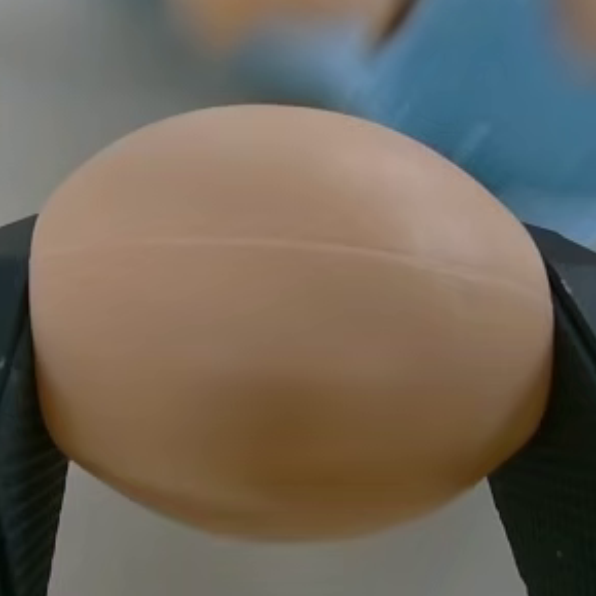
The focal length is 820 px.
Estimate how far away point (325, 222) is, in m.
0.069
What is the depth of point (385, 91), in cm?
12.8
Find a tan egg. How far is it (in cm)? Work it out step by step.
Location: (296, 319)
Edges: (33, 323), (551, 323)
Size in pixels = 551 - 33 = 518 px
Physical size ≈ 4.5 cm
Distance = focal length * physical size / size in pixels = 820 * 4.5 / 518 = 7.1 cm
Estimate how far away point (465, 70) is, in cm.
12.6
